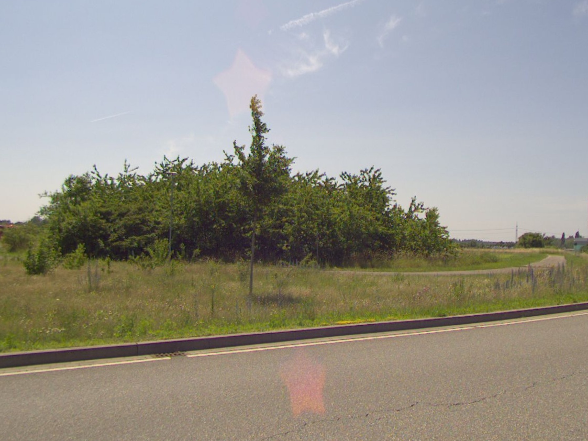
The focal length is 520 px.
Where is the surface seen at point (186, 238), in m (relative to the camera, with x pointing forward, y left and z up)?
(36.55, 7.62, -1.18)

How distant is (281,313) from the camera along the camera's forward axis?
31.2 ft

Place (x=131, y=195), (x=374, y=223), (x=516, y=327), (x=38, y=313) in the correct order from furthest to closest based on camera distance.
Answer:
(x=131, y=195) > (x=374, y=223) > (x=38, y=313) > (x=516, y=327)

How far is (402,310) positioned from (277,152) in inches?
273

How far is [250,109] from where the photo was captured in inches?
595

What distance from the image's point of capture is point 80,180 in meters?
39.9

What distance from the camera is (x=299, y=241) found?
3317 centimetres

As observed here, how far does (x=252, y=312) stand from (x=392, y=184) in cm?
3199

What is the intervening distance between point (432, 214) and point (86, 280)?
26.5m

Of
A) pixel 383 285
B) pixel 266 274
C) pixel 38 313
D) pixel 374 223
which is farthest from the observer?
pixel 374 223

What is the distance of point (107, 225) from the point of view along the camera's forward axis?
3676 cm

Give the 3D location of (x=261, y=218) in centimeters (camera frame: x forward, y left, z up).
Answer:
(3395, 213, 15)

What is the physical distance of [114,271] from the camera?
1871 centimetres

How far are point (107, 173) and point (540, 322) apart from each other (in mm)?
43432

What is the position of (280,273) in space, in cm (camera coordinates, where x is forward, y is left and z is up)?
(2103, 55, -205)

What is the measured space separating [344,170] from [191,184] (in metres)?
12.4

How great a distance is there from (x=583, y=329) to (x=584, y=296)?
4622mm

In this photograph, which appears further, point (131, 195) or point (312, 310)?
point (131, 195)

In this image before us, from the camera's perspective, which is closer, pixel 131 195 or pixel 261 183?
pixel 261 183

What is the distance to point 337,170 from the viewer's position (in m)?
44.2

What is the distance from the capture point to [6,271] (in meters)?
17.0

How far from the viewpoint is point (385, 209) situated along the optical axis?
37051 millimetres

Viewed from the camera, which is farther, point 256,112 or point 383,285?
point 383,285
